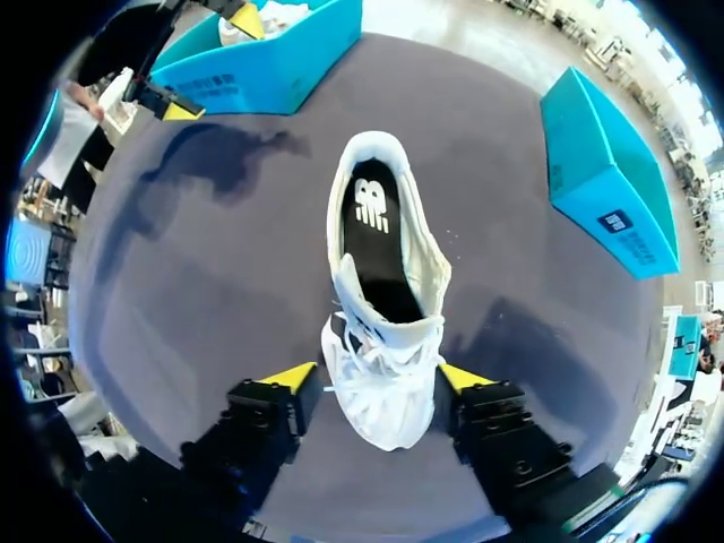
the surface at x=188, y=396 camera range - 22.0 cm
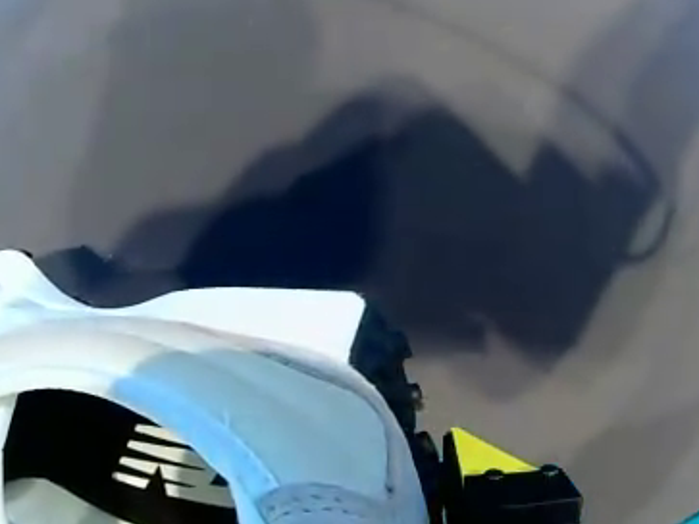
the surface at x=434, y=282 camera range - 20.7 cm
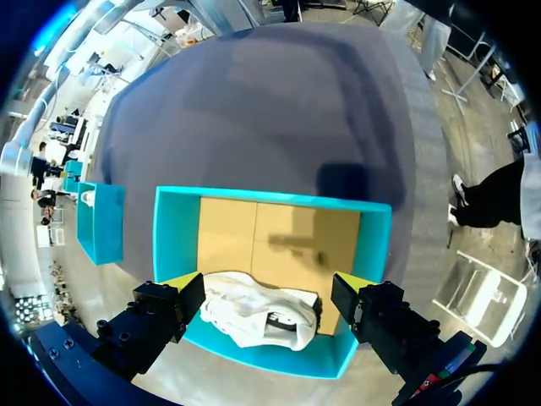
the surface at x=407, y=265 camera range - 28.3 cm
